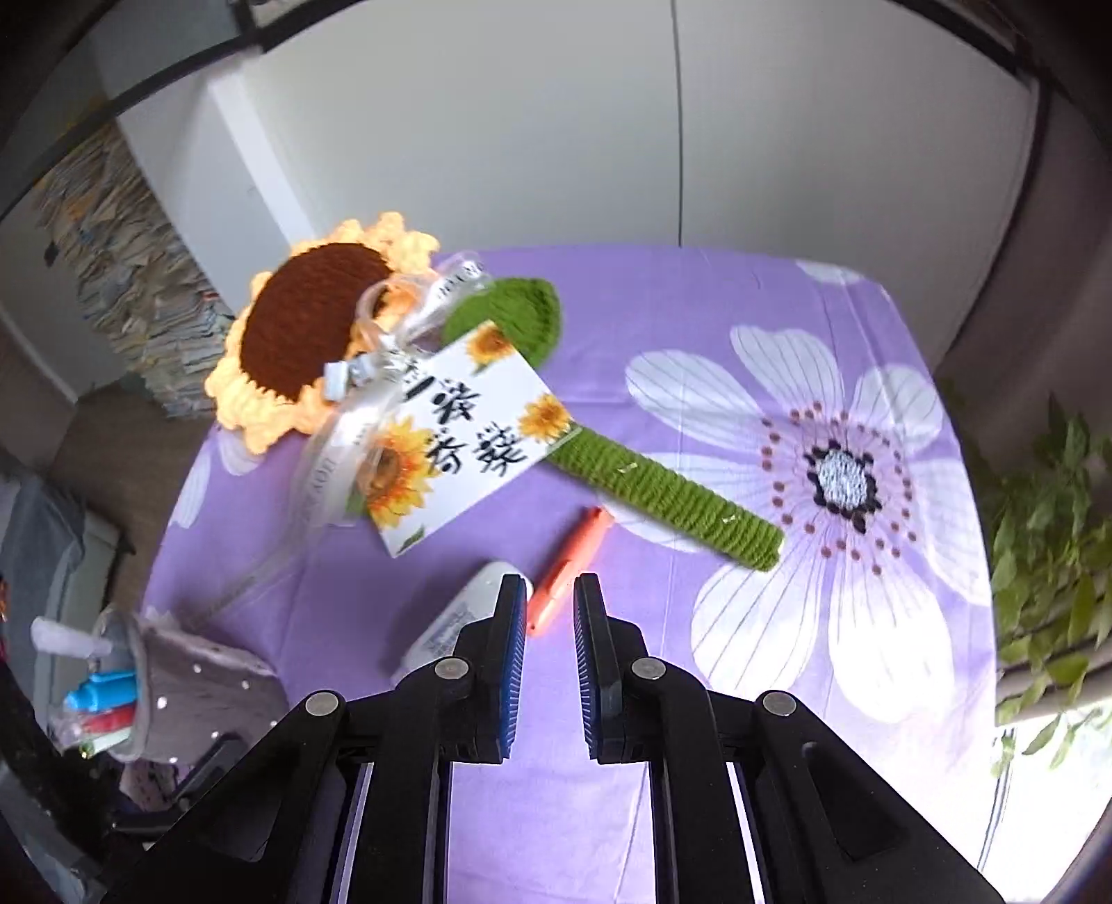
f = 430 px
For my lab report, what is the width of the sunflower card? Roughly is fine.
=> about 106mm
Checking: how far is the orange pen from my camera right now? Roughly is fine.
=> about 191mm
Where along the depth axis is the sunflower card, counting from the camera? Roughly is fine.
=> about 210mm
